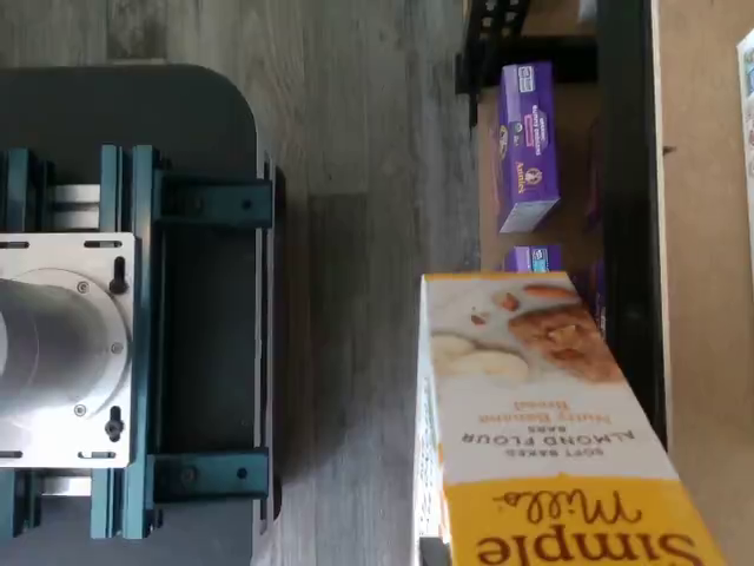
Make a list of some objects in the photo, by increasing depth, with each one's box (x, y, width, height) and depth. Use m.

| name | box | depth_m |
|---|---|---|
| purple box | [503, 245, 59, 27] | 0.695 |
| purple box | [496, 62, 64, 170] | 0.702 |

